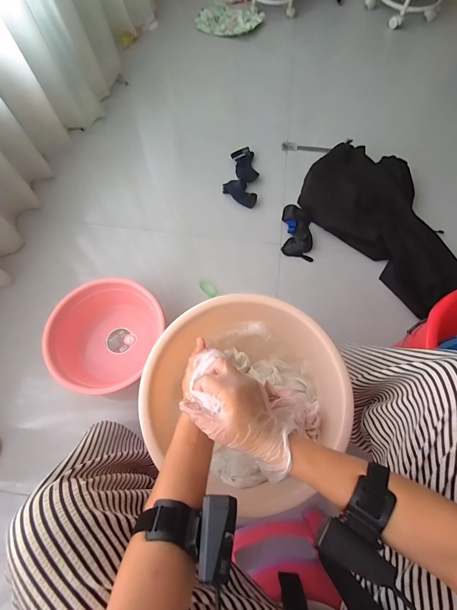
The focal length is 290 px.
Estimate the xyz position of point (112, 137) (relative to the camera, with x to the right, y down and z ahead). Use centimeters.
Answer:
(-55.1, -79.7, 138.5)

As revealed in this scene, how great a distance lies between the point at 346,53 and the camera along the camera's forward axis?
154.7 cm

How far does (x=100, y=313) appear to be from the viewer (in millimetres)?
866

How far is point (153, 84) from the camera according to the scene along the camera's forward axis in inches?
61.74

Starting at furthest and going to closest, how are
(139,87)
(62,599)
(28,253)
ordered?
(139,87) > (28,253) > (62,599)

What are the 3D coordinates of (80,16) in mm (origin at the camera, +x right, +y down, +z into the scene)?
(-509, -992, 1004)

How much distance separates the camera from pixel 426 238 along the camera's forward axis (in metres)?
0.92

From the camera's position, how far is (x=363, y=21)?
1499 millimetres

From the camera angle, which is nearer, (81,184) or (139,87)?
(81,184)

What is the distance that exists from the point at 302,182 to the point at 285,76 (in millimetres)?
947

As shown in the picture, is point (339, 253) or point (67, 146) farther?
point (67, 146)

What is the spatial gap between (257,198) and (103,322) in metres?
0.66

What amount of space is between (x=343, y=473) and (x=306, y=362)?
0.24m

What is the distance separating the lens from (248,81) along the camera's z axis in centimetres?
159.7

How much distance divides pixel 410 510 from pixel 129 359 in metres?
0.70

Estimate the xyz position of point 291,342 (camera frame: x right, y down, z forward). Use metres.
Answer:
(0.116, 0.069, 0.540)

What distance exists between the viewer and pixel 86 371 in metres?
0.75

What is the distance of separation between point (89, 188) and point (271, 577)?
1.46 m

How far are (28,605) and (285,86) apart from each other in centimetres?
205.0

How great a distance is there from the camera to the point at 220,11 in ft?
4.75

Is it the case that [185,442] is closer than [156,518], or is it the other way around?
[156,518]

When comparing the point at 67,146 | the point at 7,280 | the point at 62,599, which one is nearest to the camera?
the point at 62,599

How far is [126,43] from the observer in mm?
1370
